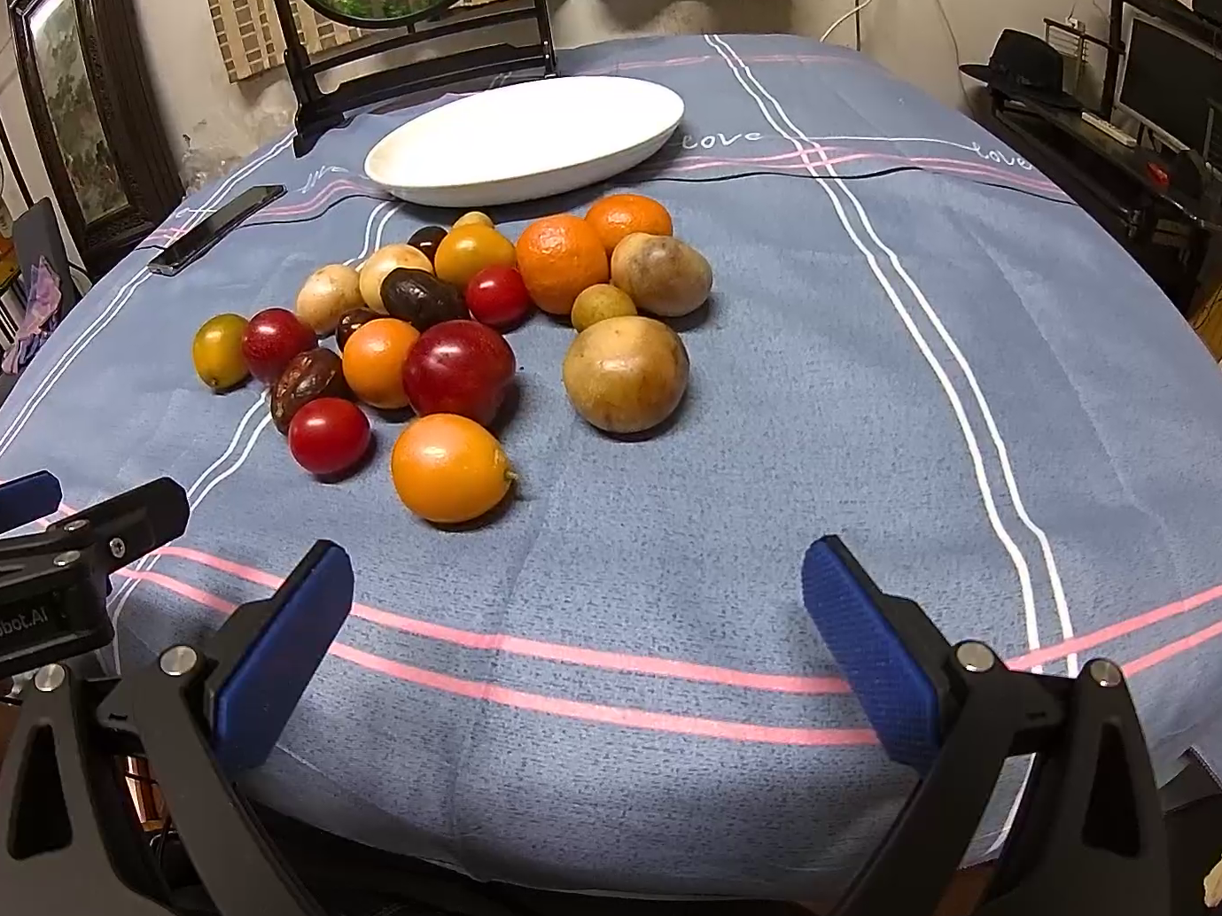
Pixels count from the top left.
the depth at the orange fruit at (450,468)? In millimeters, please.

162mm

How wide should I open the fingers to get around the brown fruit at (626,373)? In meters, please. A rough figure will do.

0.04m

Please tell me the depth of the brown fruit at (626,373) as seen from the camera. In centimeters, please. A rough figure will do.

18cm

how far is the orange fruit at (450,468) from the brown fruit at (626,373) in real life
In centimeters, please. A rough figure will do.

6cm

